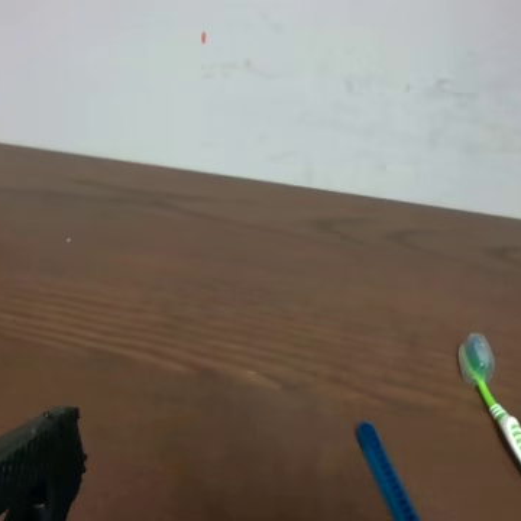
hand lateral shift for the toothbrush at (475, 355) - Right: 5 inches
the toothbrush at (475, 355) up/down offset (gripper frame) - Down: 6 inches
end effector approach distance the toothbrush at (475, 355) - 8 inches
